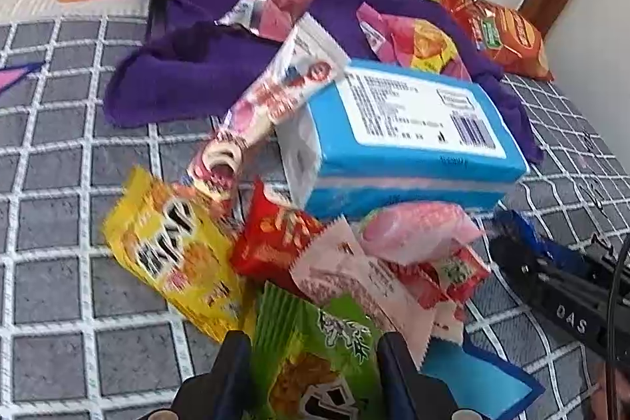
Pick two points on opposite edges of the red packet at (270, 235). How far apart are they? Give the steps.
Actual span ≈ 3.1 cm
Opposite edges: (243, 227), (308, 248)
Span in pixels = √((308 - 243)² + (248 - 227)²) = 68 px
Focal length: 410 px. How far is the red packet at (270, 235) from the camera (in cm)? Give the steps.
Distance from the camera = focal length × actual span / span in pixels = 410 × 3.1 / 68 = 18.7 cm
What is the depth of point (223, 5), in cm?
34.2
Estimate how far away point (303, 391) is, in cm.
9.9
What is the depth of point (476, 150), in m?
0.234
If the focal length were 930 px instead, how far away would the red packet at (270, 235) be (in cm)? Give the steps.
Distance from the camera = focal length × actual span / span in pixels = 930 × 3.1 / 68 = 42.4 cm
